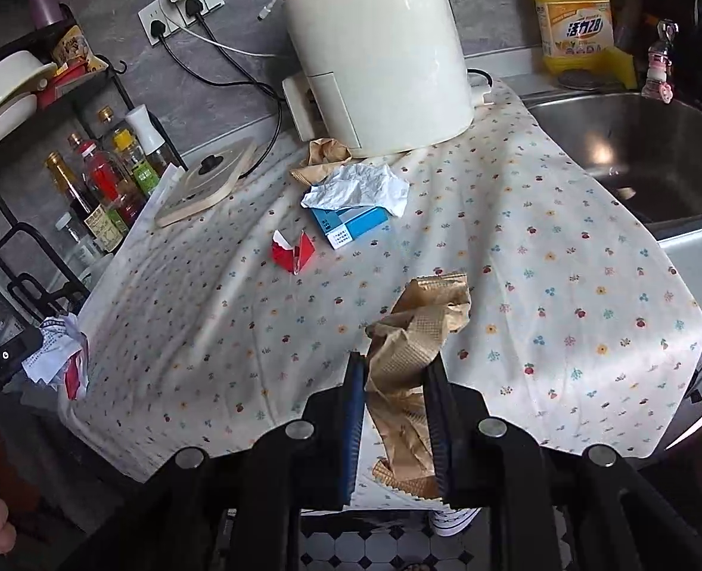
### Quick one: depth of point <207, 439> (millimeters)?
288 mm

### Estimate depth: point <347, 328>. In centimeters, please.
29.4 cm

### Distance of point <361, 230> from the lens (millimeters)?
365 mm

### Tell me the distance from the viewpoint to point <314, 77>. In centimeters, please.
40.1 cm

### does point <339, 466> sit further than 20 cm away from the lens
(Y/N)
N

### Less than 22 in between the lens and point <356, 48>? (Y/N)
Y

